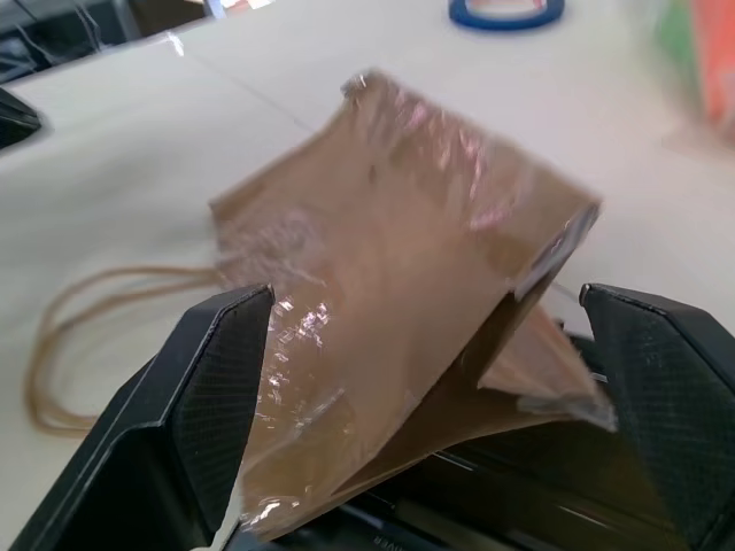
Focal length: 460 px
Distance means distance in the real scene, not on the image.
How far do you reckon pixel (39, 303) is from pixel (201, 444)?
Straight-line distance, pixel (39, 303) to pixel (201, 444): 23.7 cm.

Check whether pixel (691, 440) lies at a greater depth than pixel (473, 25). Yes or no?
No

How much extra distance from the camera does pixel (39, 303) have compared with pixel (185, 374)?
Seen from the camera, pixel (39, 303) lies further off than pixel (185, 374) by about 18.3 cm.

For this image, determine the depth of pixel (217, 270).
In this image, the depth of pixel (217, 270) is roughly 24.7 cm.

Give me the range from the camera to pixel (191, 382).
Measured from the camera, pixel (191, 382) is 6.3 cm away.

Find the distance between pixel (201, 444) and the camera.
From the lens, pixel (201, 444) is about 6.6 cm away.

